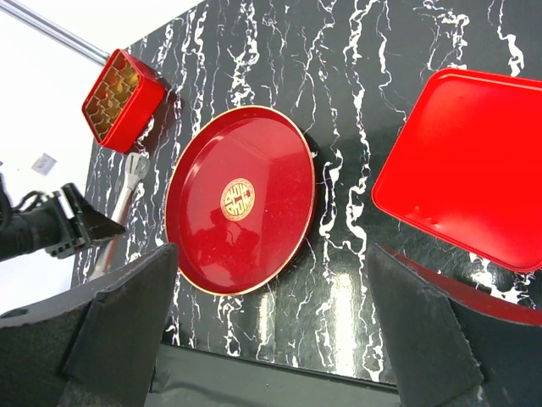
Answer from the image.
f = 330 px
Operator: Can you say whether the red lid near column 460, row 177 must move left to come in line with the gripper, which is not moving? (yes/no)
Robot: Yes.
Operator: Along the image's horizontal axis, which side of the round red plate near column 240, row 201 do the jaws fall on?
Robot: right
Operator: Would the fingertips overshoot the red lid if the gripper advanced 9.9cm? (yes/no)
Robot: No.
Operator: With the round red plate near column 240, row 201 as the destination, does the red lid travel closer to the camera or farther from the camera?
Robot: farther
